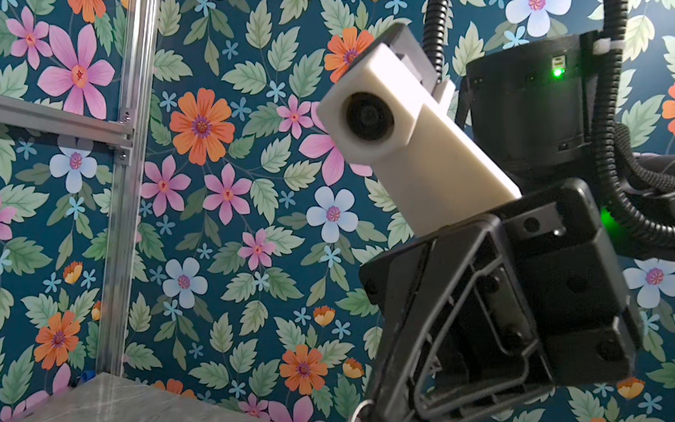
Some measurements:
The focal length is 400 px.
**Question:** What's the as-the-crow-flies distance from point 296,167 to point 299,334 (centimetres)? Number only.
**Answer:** 27.4

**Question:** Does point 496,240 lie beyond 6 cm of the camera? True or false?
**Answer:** True.

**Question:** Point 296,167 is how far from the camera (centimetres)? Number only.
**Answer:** 68.3

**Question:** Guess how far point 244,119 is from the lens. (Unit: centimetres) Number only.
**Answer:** 69.4

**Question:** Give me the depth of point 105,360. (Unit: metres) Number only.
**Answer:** 0.717

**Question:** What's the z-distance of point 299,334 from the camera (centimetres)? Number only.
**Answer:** 69.4

